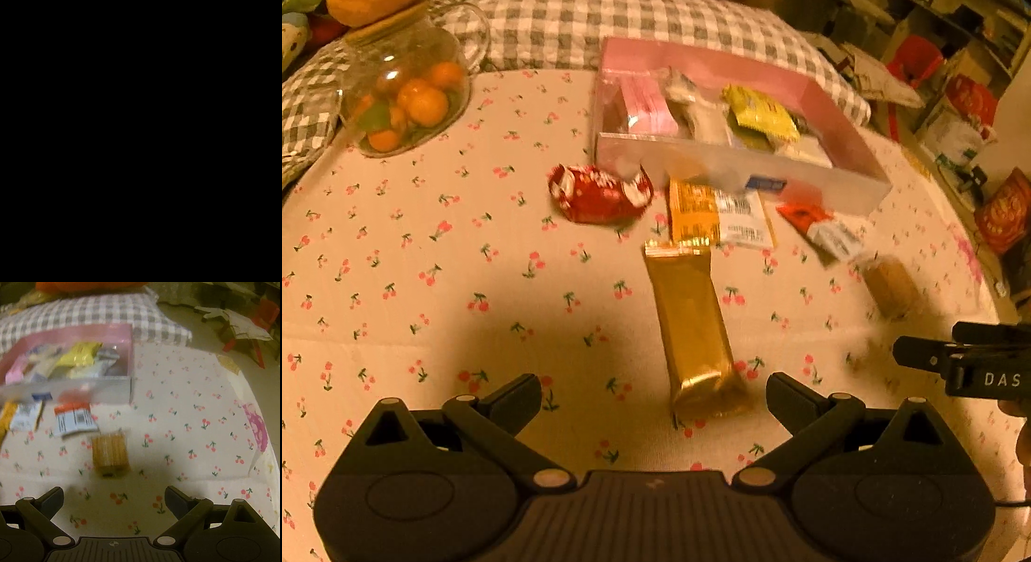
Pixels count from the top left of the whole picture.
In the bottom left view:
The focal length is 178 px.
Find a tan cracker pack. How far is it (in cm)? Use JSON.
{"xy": [110, 455], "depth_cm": 17.8}
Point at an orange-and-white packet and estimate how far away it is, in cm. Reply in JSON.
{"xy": [26, 417], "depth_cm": 22.6}
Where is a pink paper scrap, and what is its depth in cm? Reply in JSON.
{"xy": [257, 429], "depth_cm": 20.8}
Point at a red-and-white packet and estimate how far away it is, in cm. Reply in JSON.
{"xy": [73, 419], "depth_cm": 20.8}
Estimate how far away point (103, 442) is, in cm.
18.7
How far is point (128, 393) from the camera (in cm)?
22.2
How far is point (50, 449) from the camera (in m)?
0.210
